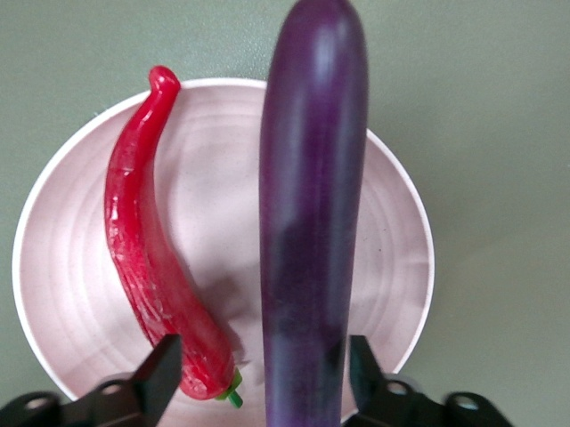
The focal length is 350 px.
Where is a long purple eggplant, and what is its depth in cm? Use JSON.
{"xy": [315, 108], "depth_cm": 11.1}
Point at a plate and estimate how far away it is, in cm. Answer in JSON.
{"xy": [85, 338], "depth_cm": 17.4}
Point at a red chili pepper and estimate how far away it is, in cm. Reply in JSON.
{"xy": [165, 304], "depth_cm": 15.9}
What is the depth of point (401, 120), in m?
0.18
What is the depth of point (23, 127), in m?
0.16
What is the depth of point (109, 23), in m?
0.15
